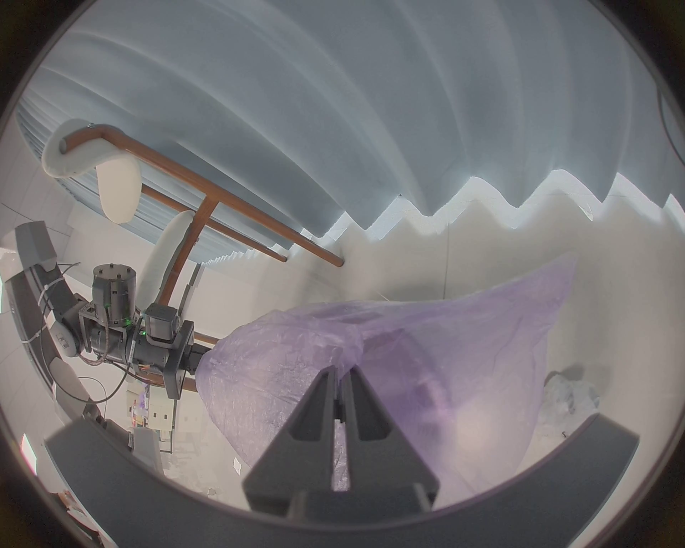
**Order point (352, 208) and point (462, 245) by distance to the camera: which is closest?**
Point (462, 245).

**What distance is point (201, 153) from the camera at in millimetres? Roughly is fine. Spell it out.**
Three hundred fifty-five millimetres.

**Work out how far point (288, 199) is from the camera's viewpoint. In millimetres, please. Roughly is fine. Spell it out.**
Five hundred thirty millimetres.

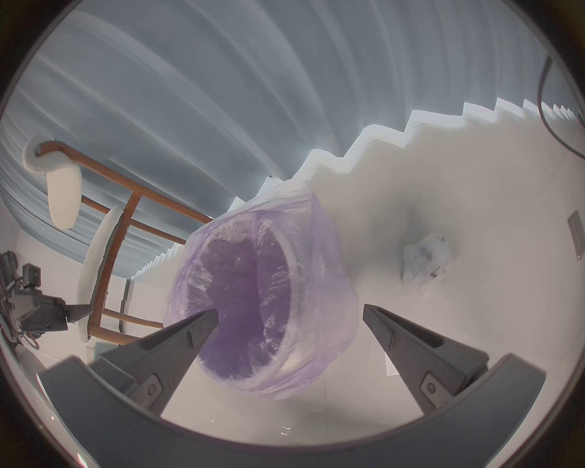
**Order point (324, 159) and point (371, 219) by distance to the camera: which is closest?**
Point (371, 219).

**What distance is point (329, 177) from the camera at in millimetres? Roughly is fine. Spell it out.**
Four hundred ninety millimetres.

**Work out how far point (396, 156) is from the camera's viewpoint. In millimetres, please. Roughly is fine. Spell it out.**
Three hundred eighty-six millimetres.

